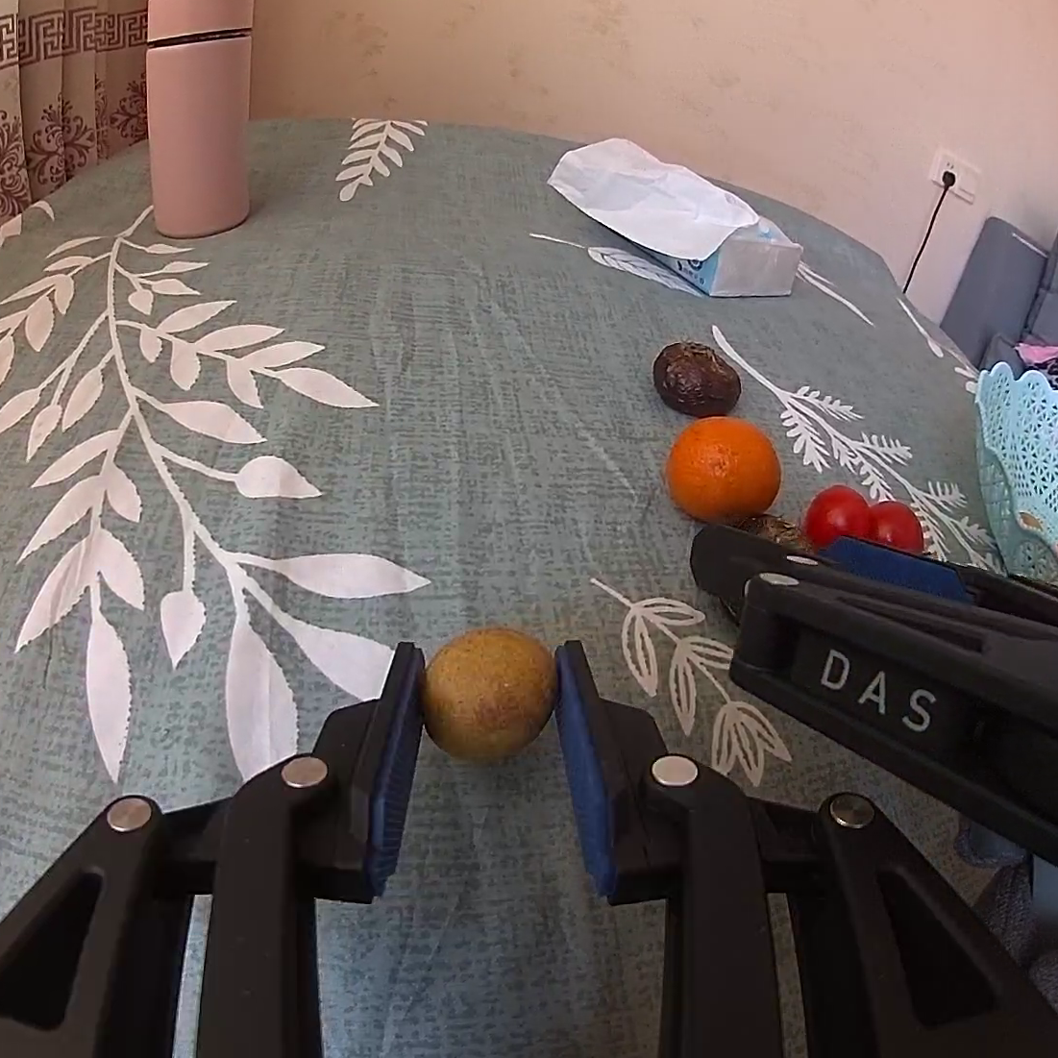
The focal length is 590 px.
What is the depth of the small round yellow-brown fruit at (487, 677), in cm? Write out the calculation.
True size ≈ 2.7 cm
Edges: (485, 627), (493, 762)
Apparent size = sqrt((493 - 485)^2 + (762 - 627)^2) = 135 px
Distance from the camera = focal length * true size / apparent size = 590 * 2.7 / 135 = 11.8 cm
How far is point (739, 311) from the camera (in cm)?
31.6
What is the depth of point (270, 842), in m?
0.061
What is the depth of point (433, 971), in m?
0.092
